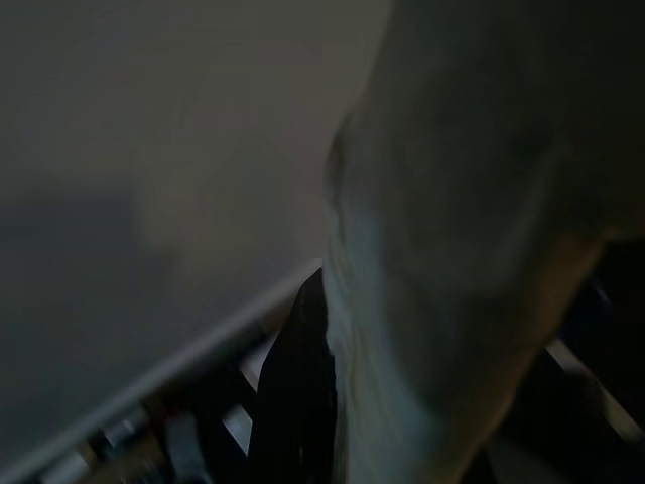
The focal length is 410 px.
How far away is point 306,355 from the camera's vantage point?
0.074m

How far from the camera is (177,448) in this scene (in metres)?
0.591

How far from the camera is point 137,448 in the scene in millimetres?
580

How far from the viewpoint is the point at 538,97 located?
0.104 meters

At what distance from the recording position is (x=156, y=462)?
0.581 metres

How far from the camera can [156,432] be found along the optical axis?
23.55 inches

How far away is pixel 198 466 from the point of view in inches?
23.02

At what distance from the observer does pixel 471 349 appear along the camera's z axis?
73 millimetres
